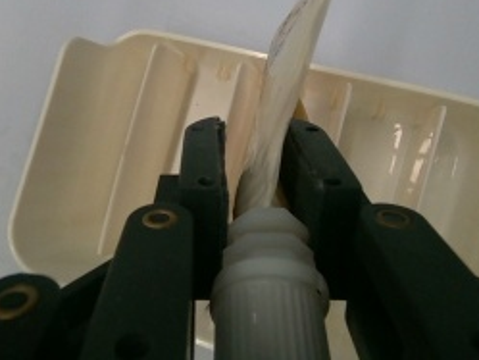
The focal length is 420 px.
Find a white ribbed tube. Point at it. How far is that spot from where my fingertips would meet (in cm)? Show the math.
Where the fingertips would meet: at (245, 153), depth ≈ 11.2 cm
White ribbed tube: at (272, 295), depth ≈ 6.7 cm
Forward = object depth - fingertip depth = 6.7 - 11.2 = -4.5 cm
Right of the fingertips ≈ 0.0 cm
Down from the fingertips ≈ 2.0 cm
Straight-line distance = √(forward² + right² + down²) = √((-4.5)² + 0.0² + 2.0²) = 4.9 cm
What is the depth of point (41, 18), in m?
0.323
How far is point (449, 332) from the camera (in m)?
0.050
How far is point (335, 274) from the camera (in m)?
0.081
